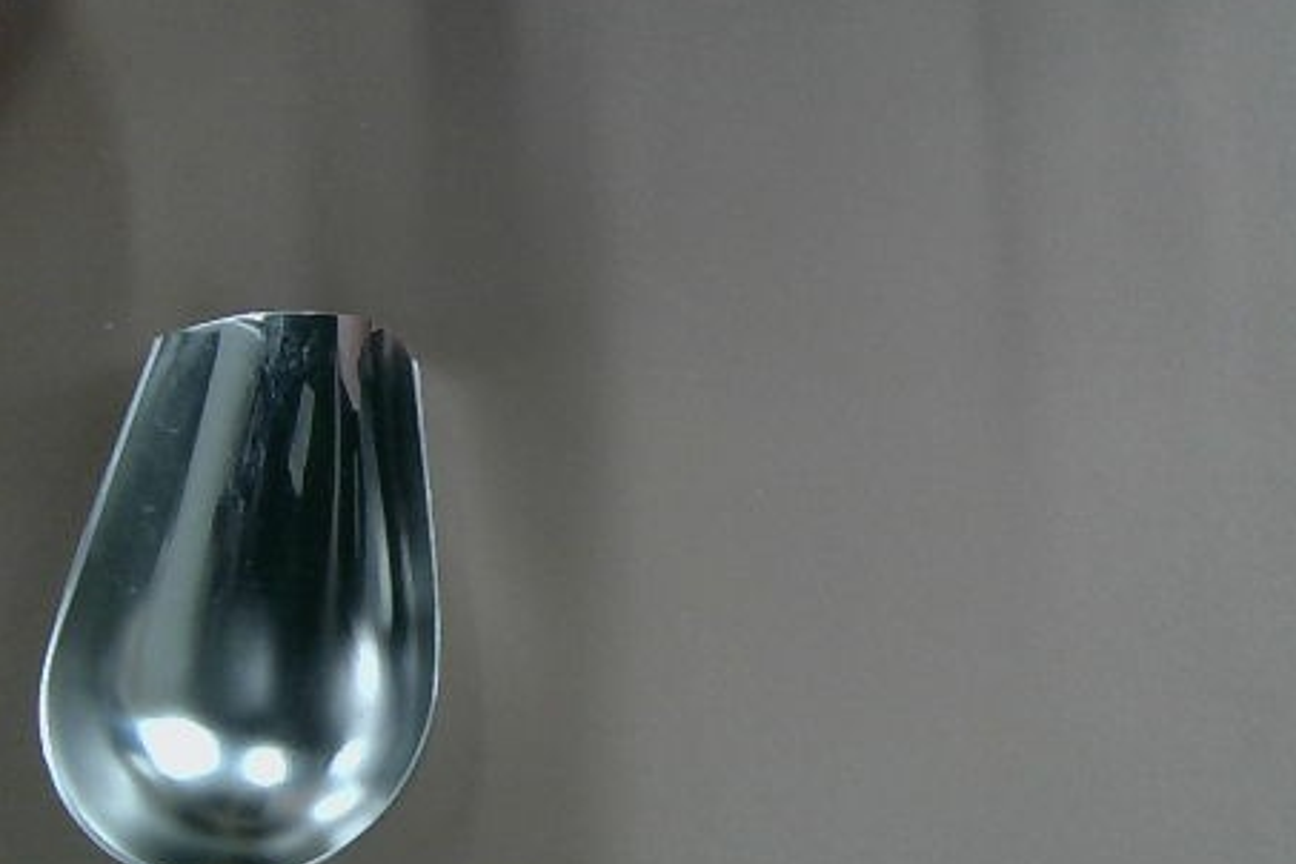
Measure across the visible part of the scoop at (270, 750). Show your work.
Real size ~ 9.0 cm
Opposite edges: (41, 680), (399, 790)
Apparent size = sqrt((399 - 41)**2 + (790 - 680)**2) = 375 px
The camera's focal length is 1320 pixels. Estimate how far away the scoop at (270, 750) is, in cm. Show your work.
Distance = focal length * real size / apparent size = 1320 * 9.0 / 375 = 31.7 cm
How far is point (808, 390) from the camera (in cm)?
36.1
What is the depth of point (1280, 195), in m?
0.360
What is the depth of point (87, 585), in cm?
32.9
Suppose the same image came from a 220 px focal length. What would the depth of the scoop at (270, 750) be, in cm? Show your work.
Distance = focal length * real size / apparent size = 220 * 9.0 / 375 = 5.3 cm
